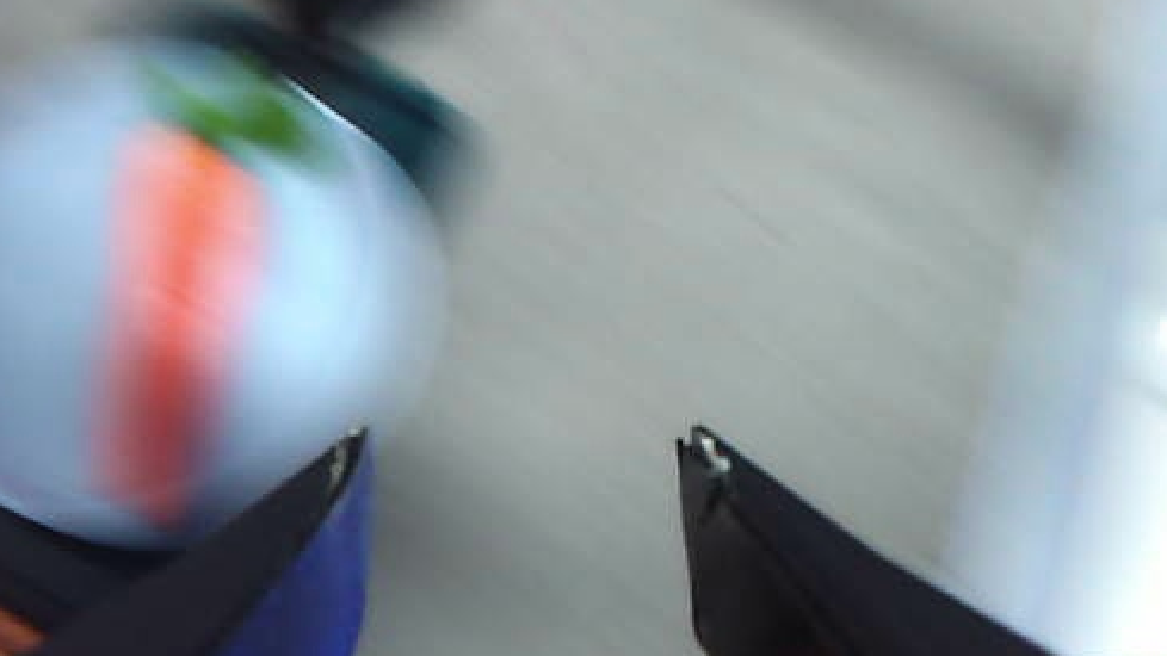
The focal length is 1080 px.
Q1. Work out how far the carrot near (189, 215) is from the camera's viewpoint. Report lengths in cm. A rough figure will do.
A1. 47 cm.

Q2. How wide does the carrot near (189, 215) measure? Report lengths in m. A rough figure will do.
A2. 0.05 m.

